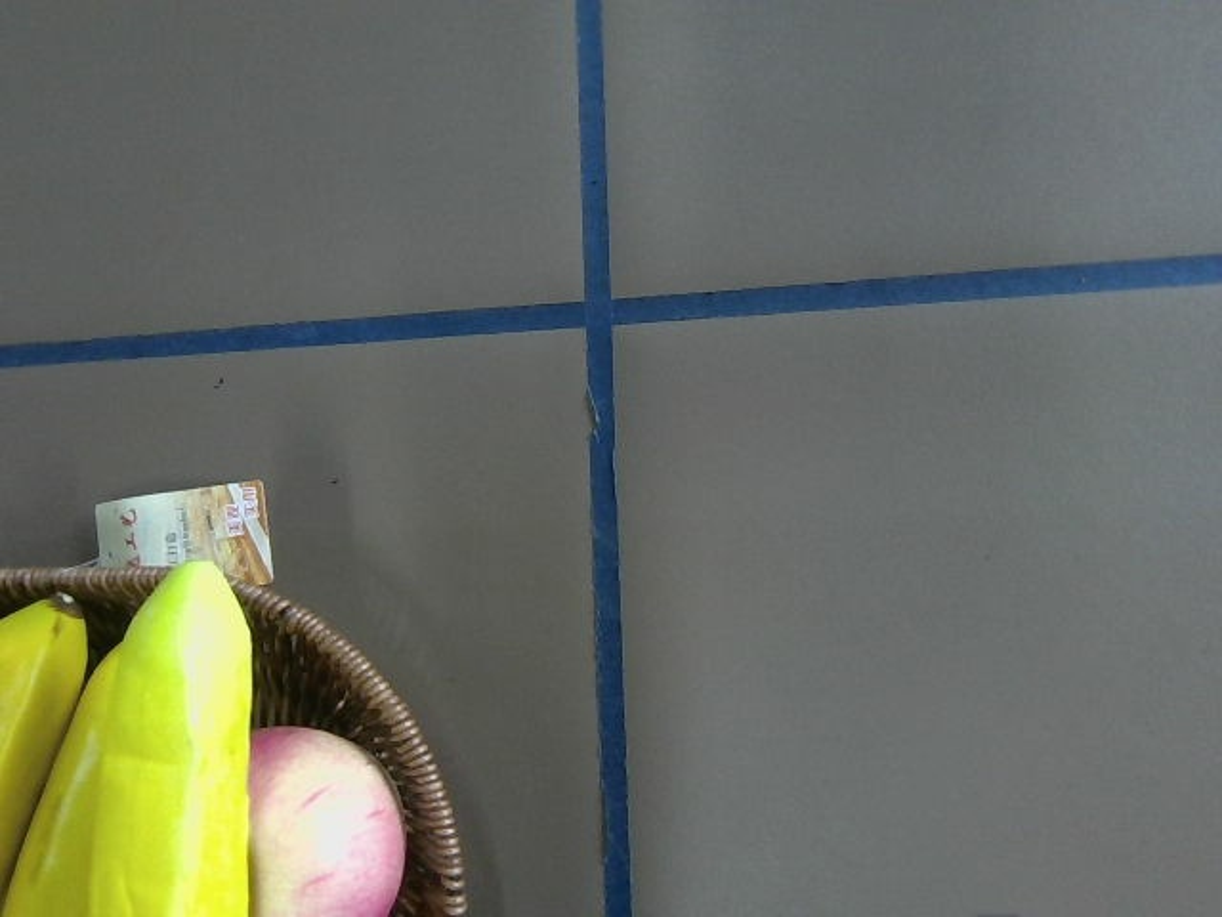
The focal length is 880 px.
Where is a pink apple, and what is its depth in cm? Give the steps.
Position in the image: (329, 849)
Endpoints: (251, 821), (401, 821)
Span in pixels = 401 - 251 = 150 px
True span ≈ 4.9 cm
Depth = focal length * true span / span in pixels = 880 * 4.9 / 150 = 28.7 cm
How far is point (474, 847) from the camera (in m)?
0.340
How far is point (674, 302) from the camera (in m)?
0.332
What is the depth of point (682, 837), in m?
0.327
